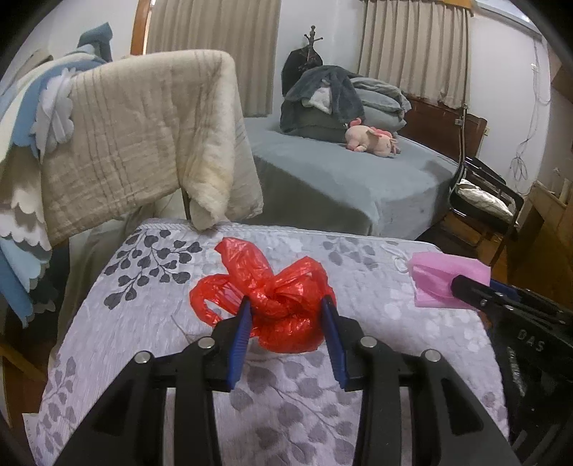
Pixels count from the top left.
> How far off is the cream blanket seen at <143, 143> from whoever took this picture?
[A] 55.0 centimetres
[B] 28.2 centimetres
[B] 28.2 centimetres
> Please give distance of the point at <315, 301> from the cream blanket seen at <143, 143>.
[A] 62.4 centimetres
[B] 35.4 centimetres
[B] 35.4 centimetres
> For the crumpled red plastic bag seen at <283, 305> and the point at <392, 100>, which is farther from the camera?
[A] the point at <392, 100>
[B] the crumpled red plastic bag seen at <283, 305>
[A] the point at <392, 100>
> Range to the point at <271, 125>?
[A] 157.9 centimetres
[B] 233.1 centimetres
[A] 157.9 centimetres
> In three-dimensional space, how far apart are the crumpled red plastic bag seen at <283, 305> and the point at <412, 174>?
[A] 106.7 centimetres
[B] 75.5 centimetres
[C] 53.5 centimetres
[A] 106.7 centimetres
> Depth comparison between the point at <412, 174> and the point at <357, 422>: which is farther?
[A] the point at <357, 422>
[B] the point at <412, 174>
[B] the point at <412, 174>
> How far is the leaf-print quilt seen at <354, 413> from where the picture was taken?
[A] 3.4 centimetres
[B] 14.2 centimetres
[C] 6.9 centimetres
[B] 14.2 centimetres
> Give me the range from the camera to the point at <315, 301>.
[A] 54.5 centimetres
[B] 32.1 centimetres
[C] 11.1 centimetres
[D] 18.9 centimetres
[C] 11.1 centimetres
